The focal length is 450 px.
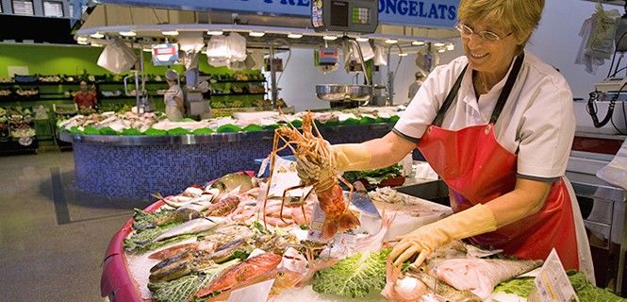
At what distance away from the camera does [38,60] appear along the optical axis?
46.3 ft

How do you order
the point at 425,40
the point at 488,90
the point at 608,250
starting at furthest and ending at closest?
the point at 425,40 → the point at 608,250 → the point at 488,90

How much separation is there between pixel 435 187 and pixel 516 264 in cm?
180

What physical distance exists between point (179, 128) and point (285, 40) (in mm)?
2593

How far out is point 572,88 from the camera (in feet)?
30.9

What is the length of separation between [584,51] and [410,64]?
26.2 ft

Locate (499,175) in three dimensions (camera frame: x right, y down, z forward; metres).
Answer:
(0.69, 0.09, 1.67)

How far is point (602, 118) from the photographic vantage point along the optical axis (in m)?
3.95

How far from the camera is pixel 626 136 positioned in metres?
3.60

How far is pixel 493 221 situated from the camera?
1504 millimetres

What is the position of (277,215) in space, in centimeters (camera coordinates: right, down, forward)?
(-17, 31, 215)

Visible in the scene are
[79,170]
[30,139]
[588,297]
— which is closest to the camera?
[588,297]

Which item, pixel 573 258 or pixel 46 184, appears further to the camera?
pixel 46 184

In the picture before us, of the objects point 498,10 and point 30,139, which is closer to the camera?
point 498,10

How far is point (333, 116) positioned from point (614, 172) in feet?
16.8

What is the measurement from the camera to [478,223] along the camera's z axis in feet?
4.90

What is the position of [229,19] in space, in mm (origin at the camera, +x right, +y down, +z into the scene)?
(-1372, -2150, 7293)

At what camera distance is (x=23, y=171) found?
986cm

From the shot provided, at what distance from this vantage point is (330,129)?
25.0 feet

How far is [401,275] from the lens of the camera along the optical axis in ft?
4.45

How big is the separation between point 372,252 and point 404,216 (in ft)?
1.54

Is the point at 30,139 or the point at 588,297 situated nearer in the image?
the point at 588,297

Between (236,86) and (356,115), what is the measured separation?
30.9ft
